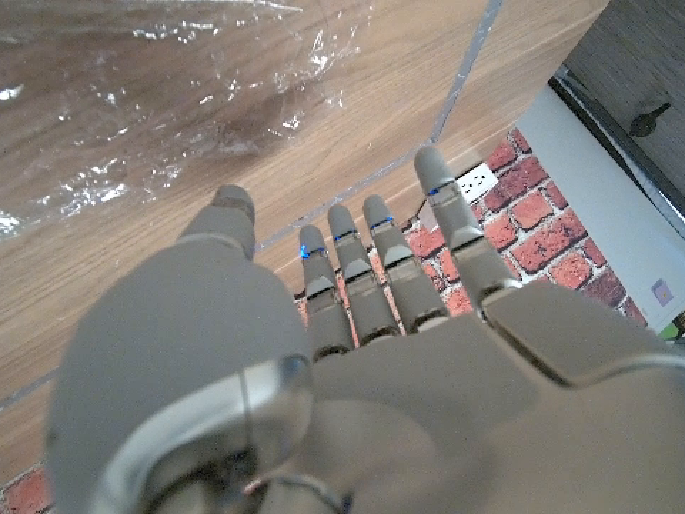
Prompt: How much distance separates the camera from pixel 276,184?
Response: 26.1 centimetres.

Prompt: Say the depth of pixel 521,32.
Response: 29.1 centimetres.

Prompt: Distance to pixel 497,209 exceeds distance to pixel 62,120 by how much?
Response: 54.1 centimetres.

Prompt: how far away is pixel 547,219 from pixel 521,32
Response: 48.6 centimetres.

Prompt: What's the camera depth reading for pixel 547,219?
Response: 67.5 centimetres.

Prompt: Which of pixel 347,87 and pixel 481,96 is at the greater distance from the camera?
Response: Pixel 481,96.

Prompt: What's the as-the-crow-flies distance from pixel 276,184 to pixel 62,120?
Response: 14.2 centimetres.

